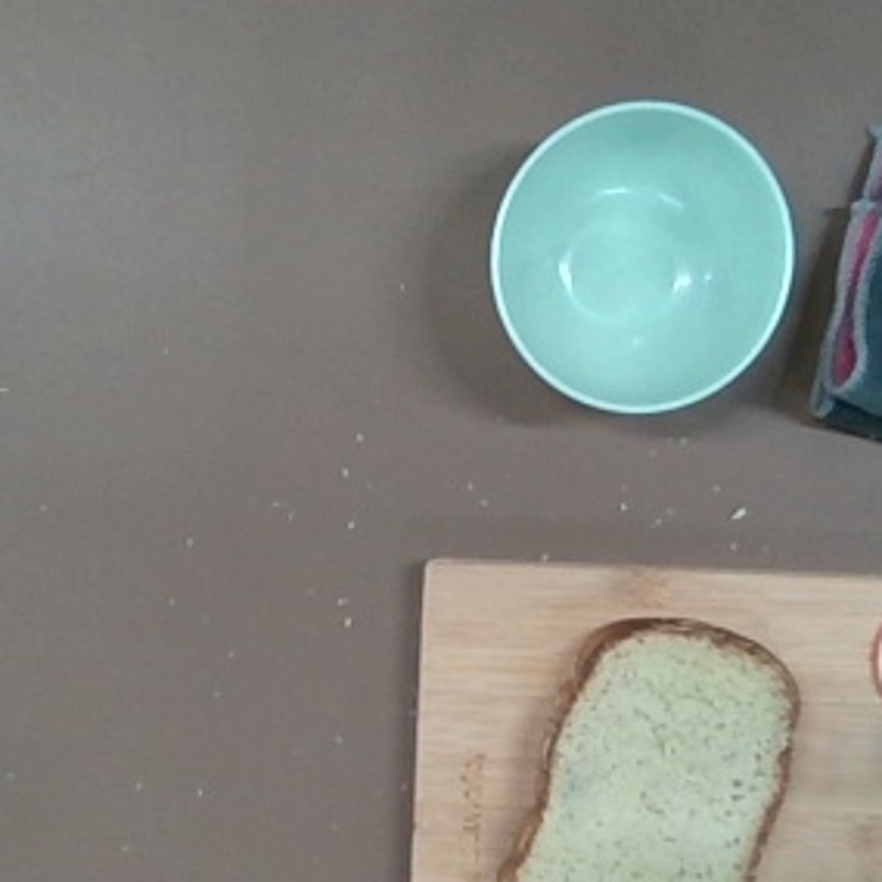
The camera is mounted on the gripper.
the green bowl at 641,228_width:
4.7 inches
camera range to the green bowl at 641,228:
20.0 inches
